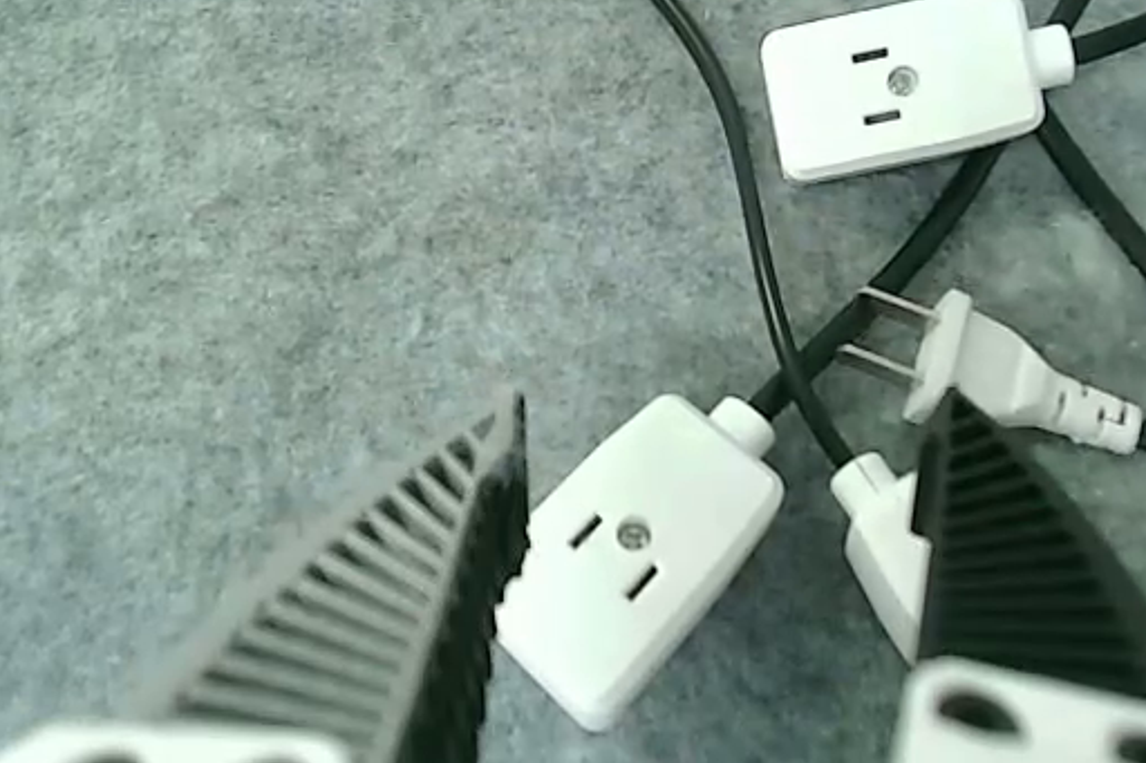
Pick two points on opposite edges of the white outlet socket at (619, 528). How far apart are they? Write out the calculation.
Physical size ~ 3.0 cm
Edge pixels: (564, 481), (711, 605)
Size in the image = sqrt((711 - 564)**2 + (605 - 481)**2) = 192 px
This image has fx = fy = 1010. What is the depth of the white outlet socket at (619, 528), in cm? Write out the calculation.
Depth = focal length * physical size / size in the image = 1010 * 3.0 / 192 = 15.8 cm
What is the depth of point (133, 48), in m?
0.245
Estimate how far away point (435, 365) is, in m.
0.201
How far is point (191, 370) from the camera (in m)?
0.207
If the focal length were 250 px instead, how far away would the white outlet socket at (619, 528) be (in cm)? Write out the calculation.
Depth = focal length * physical size / size in the image = 250 * 3.0 / 192 = 3.9 cm
